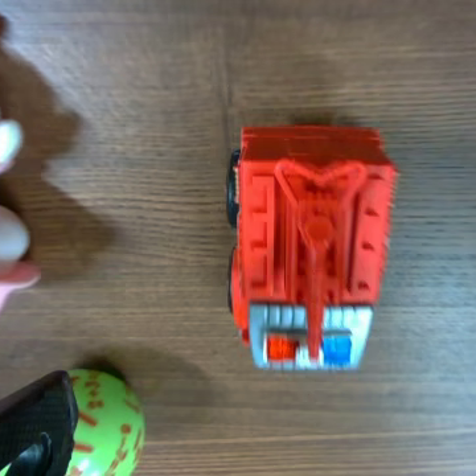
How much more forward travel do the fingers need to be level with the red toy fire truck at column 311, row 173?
Roughly 0.039 m.

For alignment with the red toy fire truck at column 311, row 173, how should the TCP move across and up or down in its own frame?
Right by 0.005 m / up by 0.039 m.

